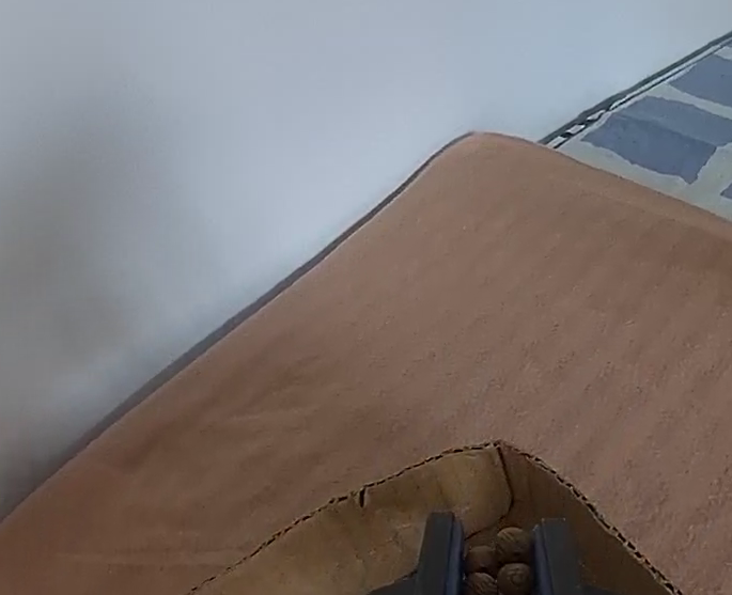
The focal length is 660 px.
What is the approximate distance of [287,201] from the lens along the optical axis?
0.44 metres

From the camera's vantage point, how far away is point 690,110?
0.55m

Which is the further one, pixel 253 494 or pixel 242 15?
pixel 242 15

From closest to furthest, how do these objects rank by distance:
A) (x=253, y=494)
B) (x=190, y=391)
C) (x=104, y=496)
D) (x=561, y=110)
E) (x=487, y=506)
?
(x=487, y=506)
(x=253, y=494)
(x=104, y=496)
(x=190, y=391)
(x=561, y=110)

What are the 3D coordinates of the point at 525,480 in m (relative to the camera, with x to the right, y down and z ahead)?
(0.061, 0.071, 0.242)

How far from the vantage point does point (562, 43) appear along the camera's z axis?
53.4 cm

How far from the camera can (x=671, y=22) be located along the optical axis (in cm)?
61.7

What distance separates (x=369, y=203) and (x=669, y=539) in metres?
0.32

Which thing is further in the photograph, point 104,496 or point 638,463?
point 104,496

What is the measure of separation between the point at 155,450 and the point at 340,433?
0.381 ft

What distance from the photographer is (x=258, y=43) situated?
37.9cm

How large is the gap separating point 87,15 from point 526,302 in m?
0.30

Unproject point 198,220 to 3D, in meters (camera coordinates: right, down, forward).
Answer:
(-0.107, -0.049, 0.407)

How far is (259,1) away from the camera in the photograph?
0.37 meters

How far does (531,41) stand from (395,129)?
0.15 metres

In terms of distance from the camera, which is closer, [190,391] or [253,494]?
[253,494]

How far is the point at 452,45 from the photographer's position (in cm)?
46.7

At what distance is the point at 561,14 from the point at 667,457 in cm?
40.5

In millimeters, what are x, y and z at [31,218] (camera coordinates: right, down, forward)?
(-191, -48, 338)

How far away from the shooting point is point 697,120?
530 millimetres

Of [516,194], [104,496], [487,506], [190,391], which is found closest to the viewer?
[487,506]

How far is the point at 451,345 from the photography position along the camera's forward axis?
36.9cm

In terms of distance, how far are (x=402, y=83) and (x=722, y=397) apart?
0.995 feet
